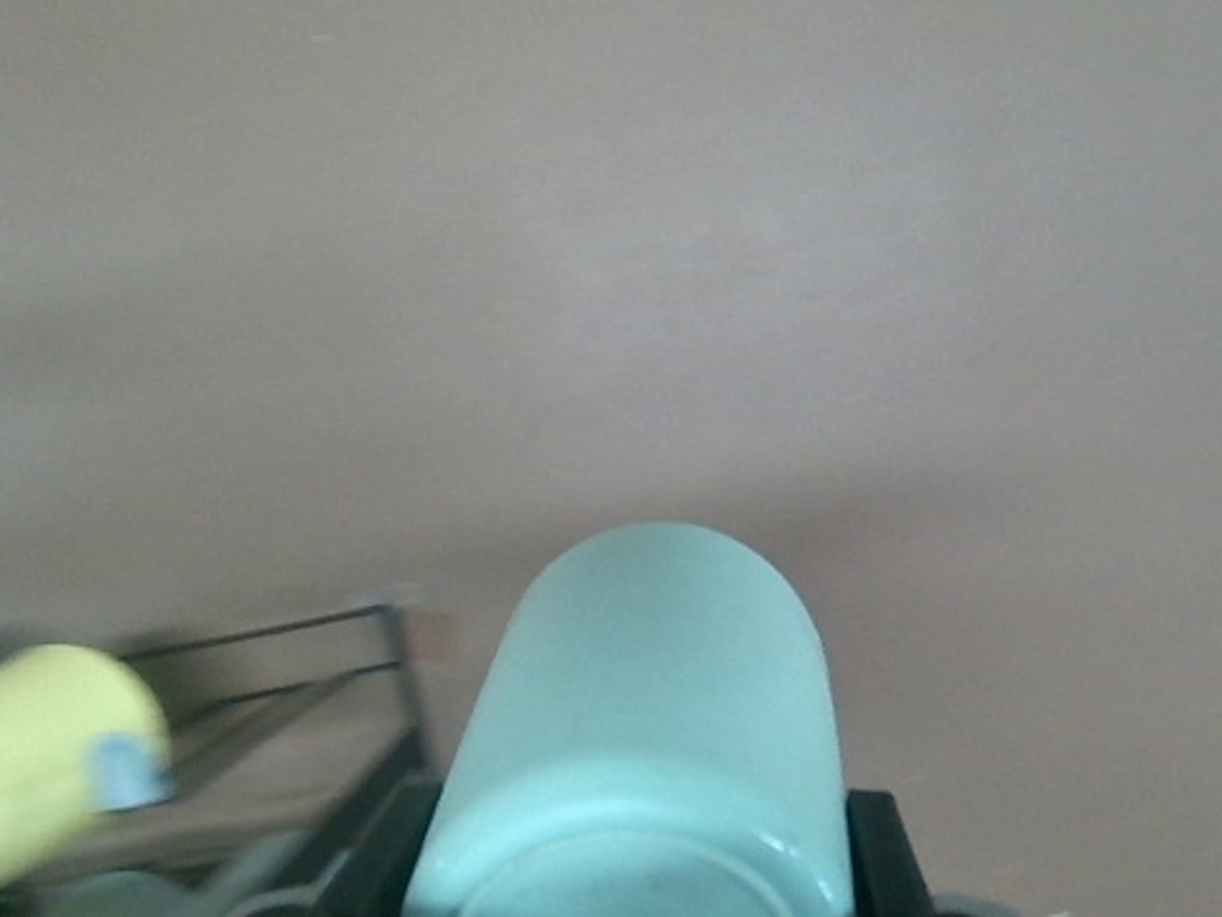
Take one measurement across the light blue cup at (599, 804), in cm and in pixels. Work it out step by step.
Actual size ≈ 5.0 cm
Edges: (439, 804), (841, 804)
Size in the image = 841 − 439 = 402 px
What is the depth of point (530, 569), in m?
0.46
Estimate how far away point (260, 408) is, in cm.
44.9
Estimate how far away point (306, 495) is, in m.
0.45
